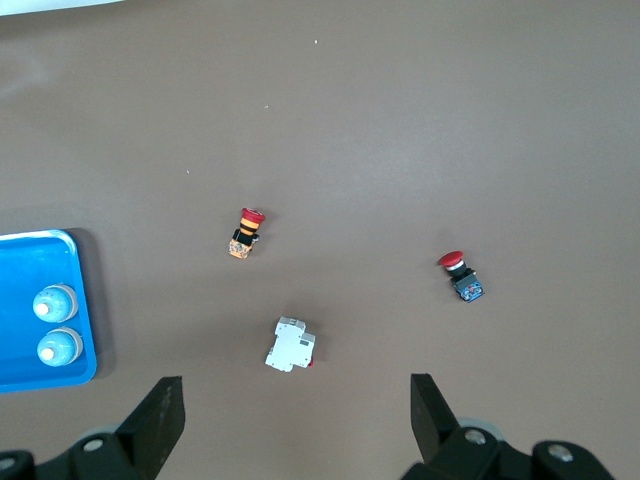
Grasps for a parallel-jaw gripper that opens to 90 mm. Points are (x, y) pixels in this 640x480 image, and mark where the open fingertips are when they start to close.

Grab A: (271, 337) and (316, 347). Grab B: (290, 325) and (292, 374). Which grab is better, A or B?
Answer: A

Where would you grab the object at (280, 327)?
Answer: [[270, 335], [318, 350]]

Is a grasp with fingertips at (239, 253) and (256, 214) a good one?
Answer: No

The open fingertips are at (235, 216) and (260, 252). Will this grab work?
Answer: Yes

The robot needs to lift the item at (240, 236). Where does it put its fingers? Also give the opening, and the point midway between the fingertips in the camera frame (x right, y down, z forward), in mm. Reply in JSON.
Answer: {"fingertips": [[232, 226], [264, 240]], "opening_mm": 57, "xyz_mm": [-120, -13, 633]}

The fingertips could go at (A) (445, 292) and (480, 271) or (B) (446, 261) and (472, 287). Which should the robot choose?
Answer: A

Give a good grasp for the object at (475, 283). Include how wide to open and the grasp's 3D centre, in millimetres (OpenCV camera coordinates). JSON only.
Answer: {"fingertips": [[443, 283], [475, 267]], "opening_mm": 57, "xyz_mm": [223, 55, 627]}

